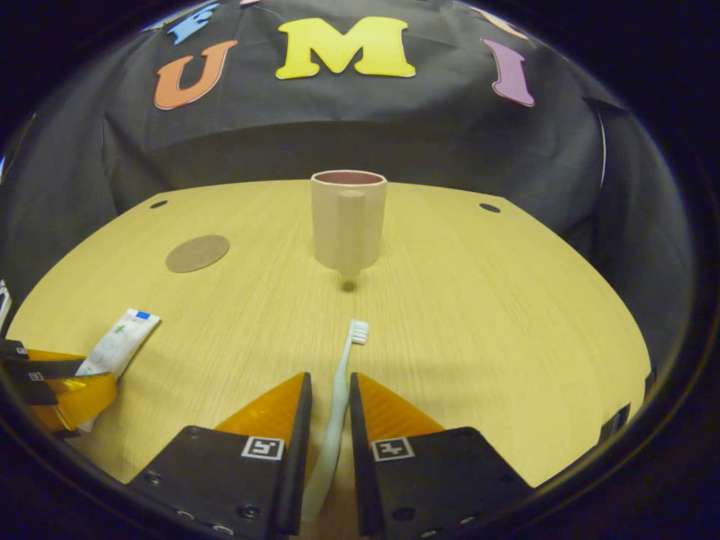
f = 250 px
Let me know the depth of the toothbrush at column 340, row 390. [centimeters] Just the number.
13.9
Depth of the cup at column 348, row 221 from the viewer (centimeters)? Just the number.
18.9
Which is at a greater distance from the camera, the spot at pixel column 155, row 184 or the worktop at column 487, row 338?
spot at pixel column 155, row 184
Please identify which of the spot at pixel column 400, row 234 and the spot at pixel column 517, row 207 is nearest the camera.
spot at pixel column 400, row 234
